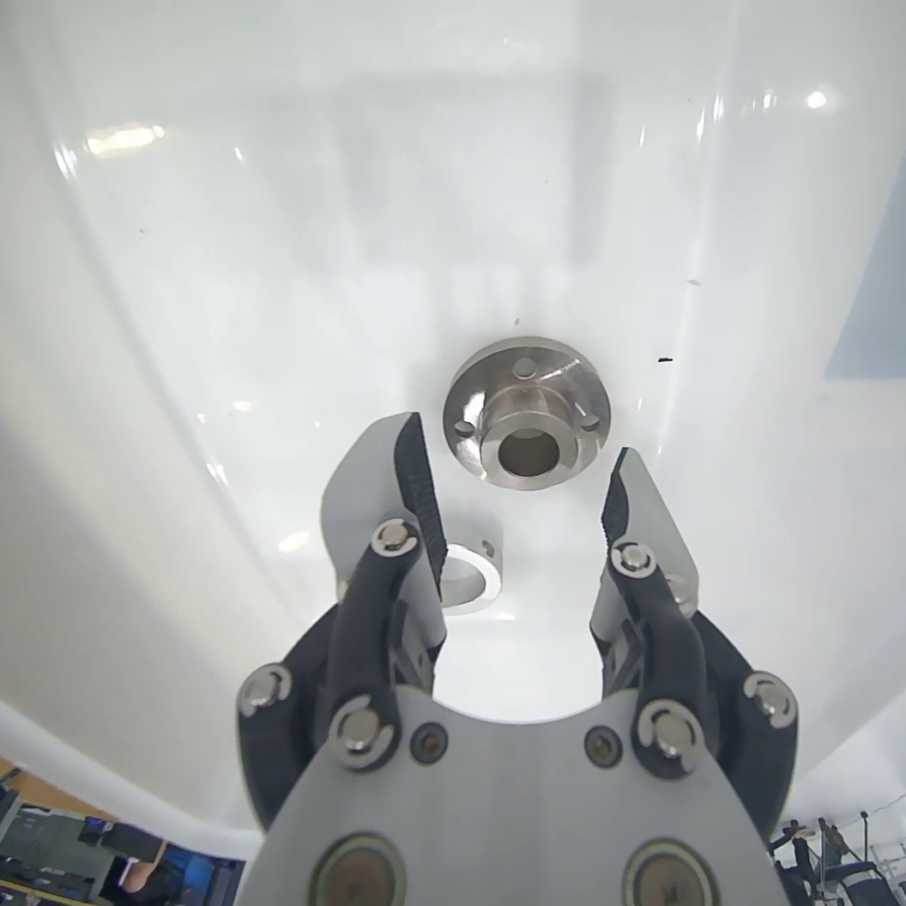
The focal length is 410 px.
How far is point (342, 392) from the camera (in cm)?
13.9
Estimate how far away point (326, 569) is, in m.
0.193
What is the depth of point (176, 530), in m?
0.177
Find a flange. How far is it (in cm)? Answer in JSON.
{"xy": [527, 407], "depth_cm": 11.8}
